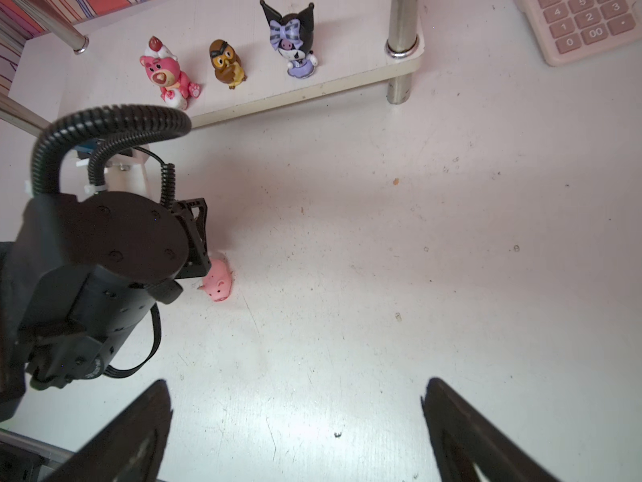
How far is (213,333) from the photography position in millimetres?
316

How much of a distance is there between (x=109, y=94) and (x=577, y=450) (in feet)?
2.054

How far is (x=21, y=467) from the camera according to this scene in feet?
1.029

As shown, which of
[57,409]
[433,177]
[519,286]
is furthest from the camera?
[57,409]

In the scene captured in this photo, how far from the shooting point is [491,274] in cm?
27.8

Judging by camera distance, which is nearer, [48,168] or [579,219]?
[48,168]

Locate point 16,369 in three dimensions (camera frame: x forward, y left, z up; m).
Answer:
(0.128, 0.162, -0.064)

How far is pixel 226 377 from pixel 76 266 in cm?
23.3

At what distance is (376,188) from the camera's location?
32.0cm

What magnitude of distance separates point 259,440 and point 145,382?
6.36 inches

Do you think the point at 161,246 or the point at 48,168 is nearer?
the point at 48,168

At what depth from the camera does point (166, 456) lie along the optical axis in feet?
0.963

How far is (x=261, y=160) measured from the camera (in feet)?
1.179

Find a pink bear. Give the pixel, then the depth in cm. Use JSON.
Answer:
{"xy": [166, 72], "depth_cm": 28.4}

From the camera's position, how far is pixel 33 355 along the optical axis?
13.6 centimetres

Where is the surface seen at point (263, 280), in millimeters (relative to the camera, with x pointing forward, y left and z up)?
(320, 72, -45)

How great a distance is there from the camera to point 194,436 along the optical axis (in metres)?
0.293

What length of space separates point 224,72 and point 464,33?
29.0cm
